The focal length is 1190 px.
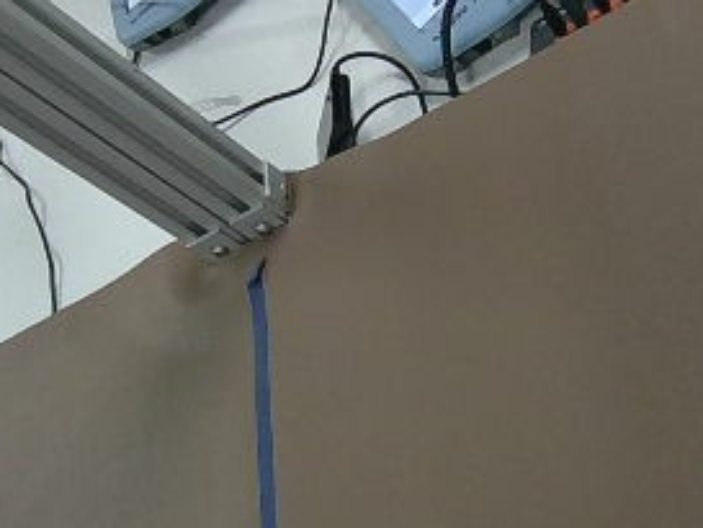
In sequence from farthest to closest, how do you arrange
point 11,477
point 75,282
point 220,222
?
point 75,282, point 11,477, point 220,222

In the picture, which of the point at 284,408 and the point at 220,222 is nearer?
the point at 284,408

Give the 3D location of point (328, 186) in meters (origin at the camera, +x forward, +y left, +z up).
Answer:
(0.678, 0.013, 0.044)

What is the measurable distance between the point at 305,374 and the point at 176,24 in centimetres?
50.0

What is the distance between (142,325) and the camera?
73.0 centimetres

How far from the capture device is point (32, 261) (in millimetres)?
1039

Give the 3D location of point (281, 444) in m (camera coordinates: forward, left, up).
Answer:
(0.618, 0.036, -0.094)

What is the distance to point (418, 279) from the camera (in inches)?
23.97

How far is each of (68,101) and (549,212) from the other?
0.242m

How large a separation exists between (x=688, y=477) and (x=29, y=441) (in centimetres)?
43.6

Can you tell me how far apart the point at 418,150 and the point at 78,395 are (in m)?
0.267

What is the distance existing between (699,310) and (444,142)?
18.6 cm

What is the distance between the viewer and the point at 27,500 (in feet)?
2.381

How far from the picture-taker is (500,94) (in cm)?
62.9

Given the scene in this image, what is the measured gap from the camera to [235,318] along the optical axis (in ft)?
2.235

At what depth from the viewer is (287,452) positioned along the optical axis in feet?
2.011

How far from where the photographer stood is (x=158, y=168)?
636 mm

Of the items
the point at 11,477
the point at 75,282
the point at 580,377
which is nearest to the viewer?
the point at 580,377

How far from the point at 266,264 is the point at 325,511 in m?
0.162

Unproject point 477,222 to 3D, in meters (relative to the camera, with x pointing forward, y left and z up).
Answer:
(0.601, -0.064, 0.021)

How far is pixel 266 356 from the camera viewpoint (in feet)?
2.139

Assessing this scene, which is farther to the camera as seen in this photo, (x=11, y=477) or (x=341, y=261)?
(x=11, y=477)

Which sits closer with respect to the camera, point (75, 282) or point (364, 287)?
point (364, 287)
